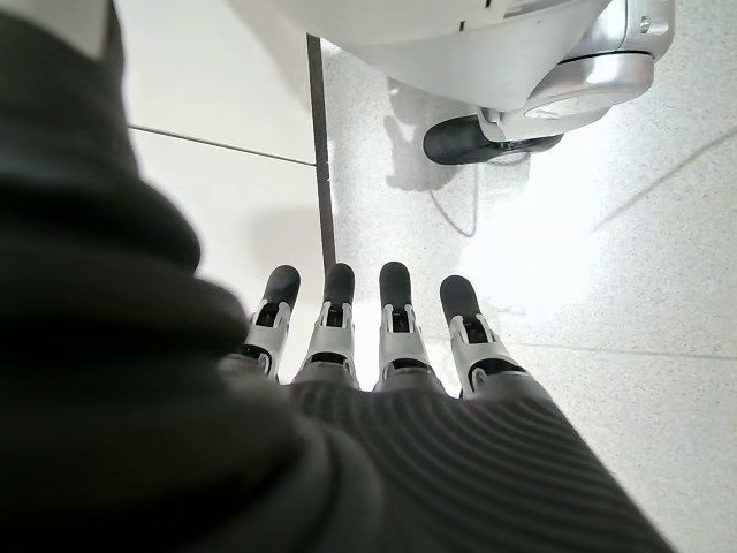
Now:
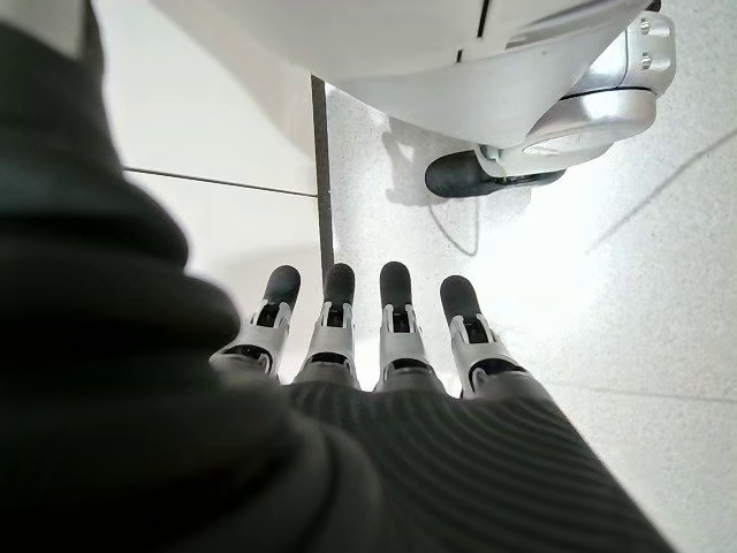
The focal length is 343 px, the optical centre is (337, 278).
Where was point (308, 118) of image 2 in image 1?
[305, 84]
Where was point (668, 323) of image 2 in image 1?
[660, 283]
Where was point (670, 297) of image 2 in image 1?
[663, 258]
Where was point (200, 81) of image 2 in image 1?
[199, 43]
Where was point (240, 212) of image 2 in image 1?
[241, 178]
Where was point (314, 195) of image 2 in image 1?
[313, 164]
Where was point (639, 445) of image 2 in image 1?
[630, 401]
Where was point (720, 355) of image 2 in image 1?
[710, 313]
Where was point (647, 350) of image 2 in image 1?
[639, 310]
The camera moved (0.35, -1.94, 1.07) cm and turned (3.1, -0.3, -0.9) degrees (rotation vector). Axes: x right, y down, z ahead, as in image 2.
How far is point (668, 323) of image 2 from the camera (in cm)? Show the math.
Same point in image 1: (660, 283)
Lens distortion: small
Without the rotation = (660, 283) rotated by (-3.1, 0.3, 0.9) degrees = (664, 307)
Disparity in y = 307 − 323 = -16 px
Pixels from centre = 307 − 278 = 29 px
Depth = (focal length × move down − pixels from centre × move ahead) / disparity = (343 × (-1.94) − 29 × 1.07) / (-16) = (-665.42 − 31.03) / (-16) = -696.45 / (-16) = 43.5 cm
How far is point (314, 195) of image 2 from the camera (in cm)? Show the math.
Same point in image 1: (313, 164)
Lens distortion: small
Without the rotation = (313, 164) rotated by (-3.1, 0.3, 0.9) degrees = (317, 184)
Disparity in y = 184 − 195 = -11 px
Pixels from centre = 184 − 278 = -94 px
Depth = (focal length × move down − pixels from centre × move ahead) / disparity = (343 × (-1.94) − (-94) × 1.07) / (-11) = (-665.42 − (-100.58)) / (-11) = -564.84 / (-11) = 51.3 cm
